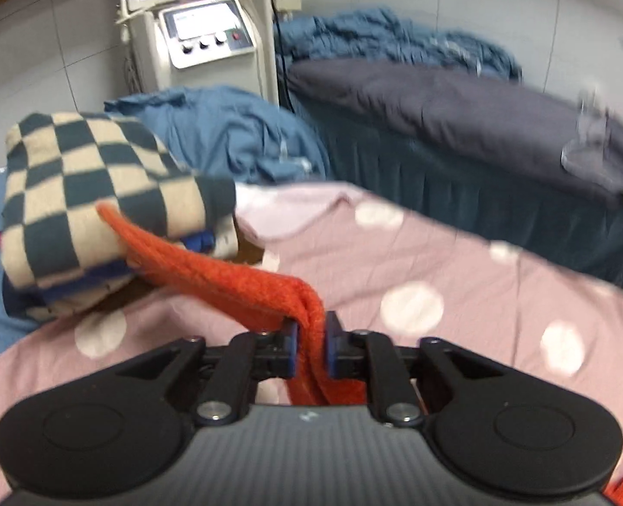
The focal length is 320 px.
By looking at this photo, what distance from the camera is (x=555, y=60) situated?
82.7 cm

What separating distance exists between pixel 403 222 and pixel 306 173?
190mm

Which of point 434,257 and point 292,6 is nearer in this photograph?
point 434,257

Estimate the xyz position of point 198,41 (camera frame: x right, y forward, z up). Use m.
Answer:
(-0.277, 0.625, 0.513)

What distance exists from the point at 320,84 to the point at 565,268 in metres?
0.948

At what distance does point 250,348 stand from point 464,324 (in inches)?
11.06

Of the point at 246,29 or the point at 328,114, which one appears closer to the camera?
the point at 246,29

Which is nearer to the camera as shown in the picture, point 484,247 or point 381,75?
point 484,247

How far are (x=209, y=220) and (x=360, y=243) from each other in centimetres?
18.6

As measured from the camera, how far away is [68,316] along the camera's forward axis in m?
0.296

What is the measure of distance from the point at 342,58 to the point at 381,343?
1.240 metres

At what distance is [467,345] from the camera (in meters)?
0.286

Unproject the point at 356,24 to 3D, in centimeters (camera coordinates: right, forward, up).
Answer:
(18.8, 105.3, 92.0)

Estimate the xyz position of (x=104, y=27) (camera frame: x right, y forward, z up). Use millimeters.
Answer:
(-699, 707, 752)

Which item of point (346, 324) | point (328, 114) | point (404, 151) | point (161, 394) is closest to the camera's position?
point (161, 394)

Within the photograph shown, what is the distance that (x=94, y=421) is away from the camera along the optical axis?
47mm

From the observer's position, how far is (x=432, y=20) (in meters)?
1.163

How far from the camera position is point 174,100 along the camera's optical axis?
492 millimetres

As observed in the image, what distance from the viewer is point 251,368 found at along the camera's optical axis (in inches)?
3.23

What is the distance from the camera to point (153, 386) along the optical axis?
6.5 cm

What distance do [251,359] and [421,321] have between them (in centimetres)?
26.0

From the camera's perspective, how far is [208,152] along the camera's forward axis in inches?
17.79

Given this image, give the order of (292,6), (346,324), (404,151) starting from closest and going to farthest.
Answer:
(346,324), (404,151), (292,6)
